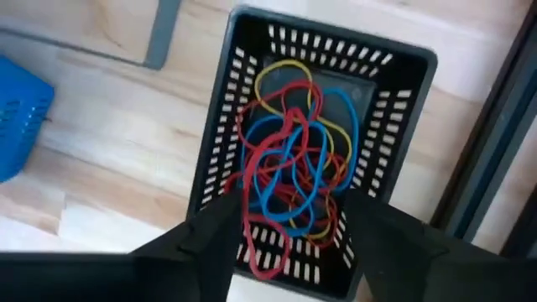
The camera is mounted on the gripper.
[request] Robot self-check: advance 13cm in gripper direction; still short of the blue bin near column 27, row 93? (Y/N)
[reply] N
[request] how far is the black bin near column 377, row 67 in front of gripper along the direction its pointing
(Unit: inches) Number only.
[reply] 3.2
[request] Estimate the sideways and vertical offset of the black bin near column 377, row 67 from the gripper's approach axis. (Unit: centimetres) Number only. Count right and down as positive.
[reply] [5.7, -4.6]
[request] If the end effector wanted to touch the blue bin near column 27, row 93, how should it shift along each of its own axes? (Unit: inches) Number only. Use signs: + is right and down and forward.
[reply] [-7.2, -1.1, 3.9]
